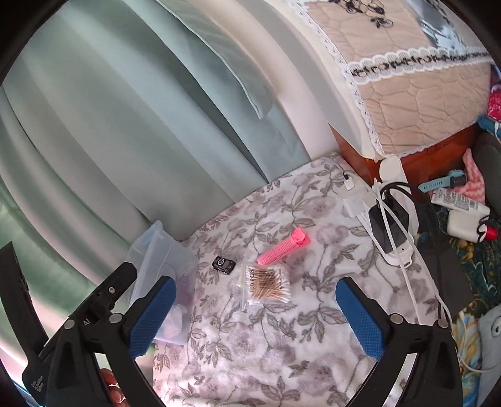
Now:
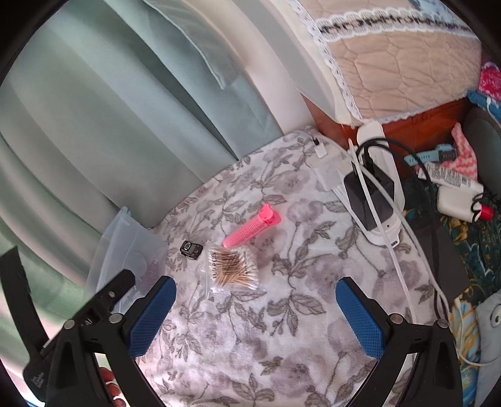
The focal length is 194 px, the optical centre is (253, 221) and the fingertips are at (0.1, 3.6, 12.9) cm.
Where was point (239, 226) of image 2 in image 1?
[272, 245]
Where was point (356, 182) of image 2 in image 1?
[378, 213]
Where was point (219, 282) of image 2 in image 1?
[256, 296]
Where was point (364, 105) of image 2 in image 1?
[386, 142]
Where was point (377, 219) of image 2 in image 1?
[393, 244]
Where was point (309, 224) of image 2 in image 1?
[336, 247]
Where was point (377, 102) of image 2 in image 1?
[397, 138]
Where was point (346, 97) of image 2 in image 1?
[371, 135]
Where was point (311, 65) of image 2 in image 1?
[343, 105]
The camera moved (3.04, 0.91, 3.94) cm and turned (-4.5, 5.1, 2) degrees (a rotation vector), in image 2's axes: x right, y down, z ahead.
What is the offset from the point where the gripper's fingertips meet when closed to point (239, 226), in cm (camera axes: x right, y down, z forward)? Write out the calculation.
In image 1: (272, 245)
Lens distortion: small
Corrected for the turn = (272, 245) rotated by (4.5, -5.1, -2) degrees = (255, 229)
Disparity in x = 255 - 239 = 16 px
Pixels from centre = 255 - 253 = 2 px
Depth = (focal length · move right - pixels from centre · move ahead) / disparity = (194 · 3.04 - 2 · 3.94) / 16 = (589.76 - 7.88) / 16 = 581.88 / 16 = 36.4 cm
Right of the camera = (x - centre x) · depth / focal length = (239 - 253) · 36.4 / 194 = -2.6 cm
Down from the camera = (y - centre y) · depth / focal length = (226 - 221) · 36.4 / 194 = 0.9 cm
Offset = (right, down, depth) - fingertips = (-2.6, 0.9, 36.4) - (0.1, 3.6, 12.9) = (-2.7, -2.7, 23.5) cm
If I closed now, would that point be between the fingertips? no
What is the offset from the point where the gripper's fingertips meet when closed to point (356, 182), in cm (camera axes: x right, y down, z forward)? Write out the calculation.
In image 1: (378, 213)
Lens distortion: too large to triangulate
Depth ≈ 16.3 cm
Right of the camera ≈ 9.8 cm
Down from the camera ≈ -3.7 cm
Offset = (right, down, depth) - fingertips = (9.8, -3.7, 16.3) - (0.1, 3.6, 12.9) = (9.7, -7.3, 3.4) cm
If I closed now, would that point be between the fingertips? no
